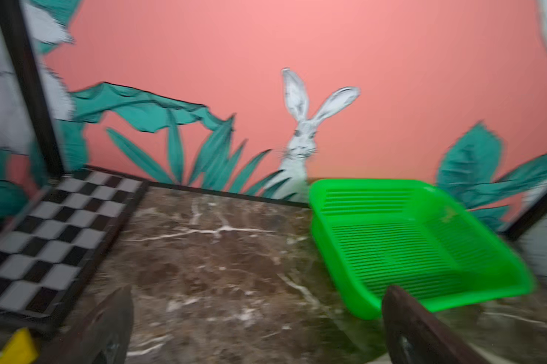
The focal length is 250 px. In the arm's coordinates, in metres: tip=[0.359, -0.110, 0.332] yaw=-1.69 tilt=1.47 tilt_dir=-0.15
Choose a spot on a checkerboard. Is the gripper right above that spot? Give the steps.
Checkerboard: at (59, 241)
Going straight down, the gripper lands: below the image
Gap right in the image ≈ -0.243 m
Gap up in the image ≈ 0.211 m
Image right, in the arm's axes = (cos(yaw), sin(yaw)) = (cos(-1.69), sin(-1.69)) = (-0.119, -0.993)
Image up, in the arm's axes = (-sin(yaw), cos(yaw)) = (0.993, -0.119)
Move = gap right × image right + gap up × image up = -0.243 × (-0.119, -0.993) + 0.211 × (0.993, -0.119) = (0.238, 0.216) m
New position = tip + move = (0.359, -0.110) + (0.238, 0.216) = (0.597, 0.106) m
Length of the move = √(0.238² + 0.216²) = 0.321 m
Lined up (within 0.02 m)? 0.321 ≥ 0.02, so no
